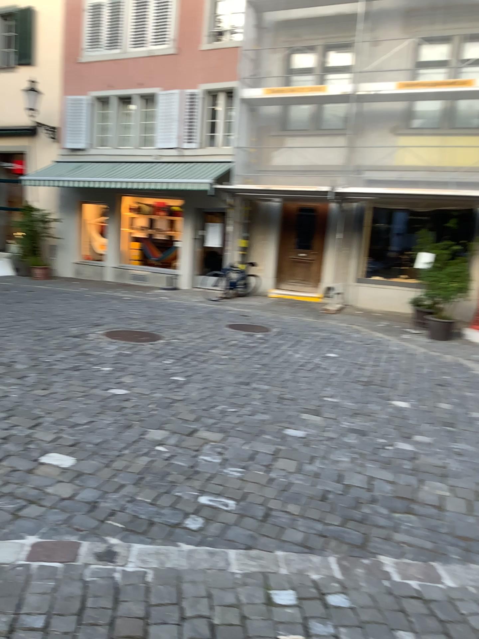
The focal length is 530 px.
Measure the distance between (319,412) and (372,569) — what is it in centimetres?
212

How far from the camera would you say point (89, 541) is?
2299 millimetres

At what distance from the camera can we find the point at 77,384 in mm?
4492

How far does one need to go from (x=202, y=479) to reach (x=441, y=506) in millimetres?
1342

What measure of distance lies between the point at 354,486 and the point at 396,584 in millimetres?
864

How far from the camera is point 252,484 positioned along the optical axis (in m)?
2.99

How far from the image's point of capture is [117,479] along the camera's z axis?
2.88 metres

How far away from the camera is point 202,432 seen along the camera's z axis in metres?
3.72

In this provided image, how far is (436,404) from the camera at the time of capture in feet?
16.2

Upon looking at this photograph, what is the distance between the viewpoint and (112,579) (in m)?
2.05

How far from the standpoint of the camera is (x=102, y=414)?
384cm

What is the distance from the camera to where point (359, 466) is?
336 centimetres

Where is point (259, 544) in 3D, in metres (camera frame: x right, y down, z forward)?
(0.10, 1.06, 2.41)

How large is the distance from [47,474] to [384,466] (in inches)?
80.5

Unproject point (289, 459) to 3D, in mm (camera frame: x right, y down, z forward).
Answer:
(324, 936, 3375)

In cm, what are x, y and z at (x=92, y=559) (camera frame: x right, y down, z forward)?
(-60, 101, 217)
